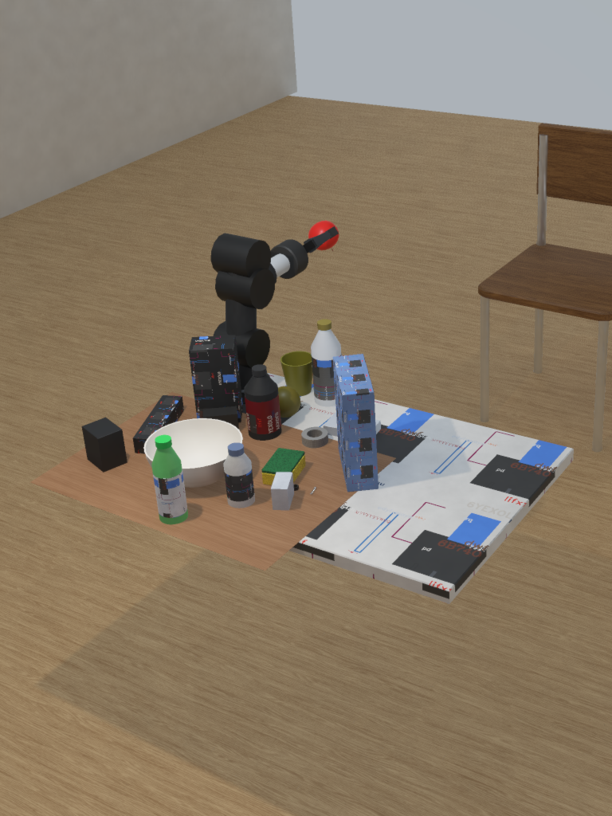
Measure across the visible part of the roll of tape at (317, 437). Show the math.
Physical size ≈ 5.3 cm
Edges: (301, 437), (327, 437)
Size in the image = 327 − 301 = 26 px
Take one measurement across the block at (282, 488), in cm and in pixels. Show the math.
Physical size ≈ 7.2 cm
Edges: (282, 472), (282, 509)
Size in the image = 509 − 472 = 37 px
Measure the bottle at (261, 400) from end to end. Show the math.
Physical size ≈ 15.9 cm
Edges: (258, 364), (266, 439)
Size in the image = √((266 − 258)² + (439 − 364)²) = 75 px
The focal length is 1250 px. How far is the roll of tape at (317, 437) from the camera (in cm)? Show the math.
Distance from the camera = focal length × physical size / size in the image = 1250 × 5.3 / 26 = 254.8 cm
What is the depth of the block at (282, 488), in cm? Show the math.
Distance from the camera = focal length × physical size / size in the image = 1250 × 7.2 / 37 = 243.2 cm
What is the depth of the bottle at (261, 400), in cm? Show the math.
Distance from the camera = focal length × physical size / size in the image = 1250 × 15.9 / 75 = 265.0 cm
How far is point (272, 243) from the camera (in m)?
5.44
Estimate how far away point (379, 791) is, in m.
2.61
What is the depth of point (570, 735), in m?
2.72
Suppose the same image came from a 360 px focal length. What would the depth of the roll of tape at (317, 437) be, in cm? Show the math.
Distance from the camera = focal length × physical size / size in the image = 360 × 5.3 / 26 = 73.4 cm
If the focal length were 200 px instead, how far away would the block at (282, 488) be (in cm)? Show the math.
Distance from the camera = focal length × physical size / size in the image = 200 × 7.2 / 37 = 38.9 cm
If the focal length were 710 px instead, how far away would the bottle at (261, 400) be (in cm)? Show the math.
Distance from the camera = focal length × physical size / size in the image = 710 × 15.9 / 75 = 150.5 cm
